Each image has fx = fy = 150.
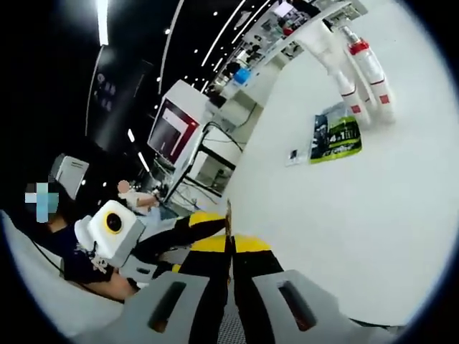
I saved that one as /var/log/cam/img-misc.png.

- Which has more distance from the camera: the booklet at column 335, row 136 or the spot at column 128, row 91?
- Probably the spot at column 128, row 91.
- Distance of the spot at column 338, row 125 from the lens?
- Close to 24.1 cm.
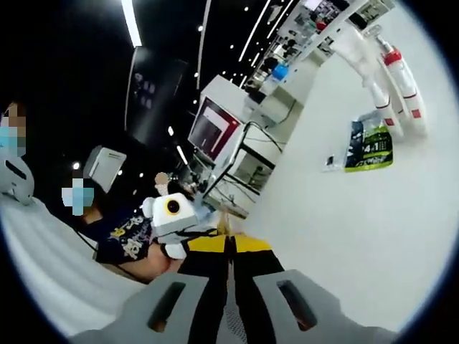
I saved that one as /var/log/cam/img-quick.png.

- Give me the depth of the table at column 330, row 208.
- That's 23.4 cm.
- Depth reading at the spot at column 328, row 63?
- Roughly 63.8 cm from the viewpoint.
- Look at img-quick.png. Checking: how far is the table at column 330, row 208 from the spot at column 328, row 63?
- ~96.5 cm
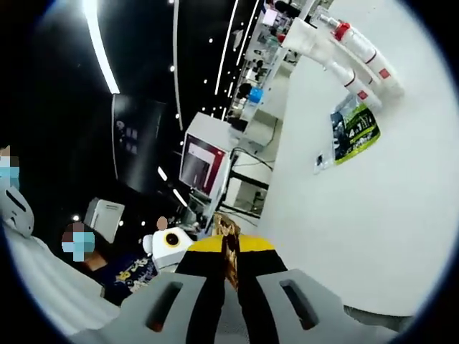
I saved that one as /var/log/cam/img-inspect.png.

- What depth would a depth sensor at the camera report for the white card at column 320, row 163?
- Maybe 30.2 cm.
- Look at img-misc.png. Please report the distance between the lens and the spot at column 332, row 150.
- The depth is 23.5 cm.
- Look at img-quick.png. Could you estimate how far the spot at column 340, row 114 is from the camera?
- 34.8 cm from the camera.
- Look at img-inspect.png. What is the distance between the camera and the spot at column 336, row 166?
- 23.9 cm, roughly.
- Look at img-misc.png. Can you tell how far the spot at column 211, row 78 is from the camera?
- It's roughly 455.1 cm from the lens.
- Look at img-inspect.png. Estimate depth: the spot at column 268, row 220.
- Roughly 46.4 cm.
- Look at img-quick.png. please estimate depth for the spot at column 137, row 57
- Close to 49.0 cm.
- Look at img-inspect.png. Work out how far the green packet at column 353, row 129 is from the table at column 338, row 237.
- Roughly 19.3 cm.
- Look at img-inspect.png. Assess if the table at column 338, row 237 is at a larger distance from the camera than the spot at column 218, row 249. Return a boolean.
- true
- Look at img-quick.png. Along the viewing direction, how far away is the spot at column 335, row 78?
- It's roughly 47.2 cm from the lens.
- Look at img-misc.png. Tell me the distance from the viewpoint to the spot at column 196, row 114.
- Looks like 421.8 cm.
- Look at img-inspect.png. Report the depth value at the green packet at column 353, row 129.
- About 20.7 cm.
